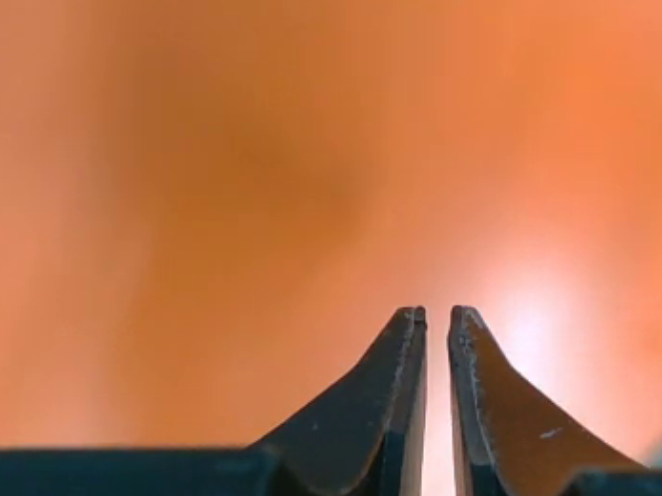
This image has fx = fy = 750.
Q1. What is the depth value of the orange box at pixel (384, 58) in centimetres? Just the number.
A1. 16.6

Q2. What is the depth value of the spot at (632, 439) in centimetres? Just the number.
A2. 19.8

Q3. What is the depth value of the spot at (437, 16) in centimetres? Just the number.
A3. 16.5

Q4. What is the depth value of the spot at (155, 96) in centimetres? Just the number.
A4. 16.2

Q5. What is the depth value of the spot at (279, 62) in centimetres? Just the number.
A5. 16.3

Q6. What is the depth value of the spot at (414, 355) in centimetres? Just the number.
A6. 12.0

Q7. For the spot at (121, 472) and the spot at (187, 342), whose distance to the camera is larger?
A7. spot at (187, 342)

Q8. In three-dimensional space, how far apart are the orange box at pixel (384, 58) and the spot at (414, 355) in centimetres? Just the number.
A8. 7.5

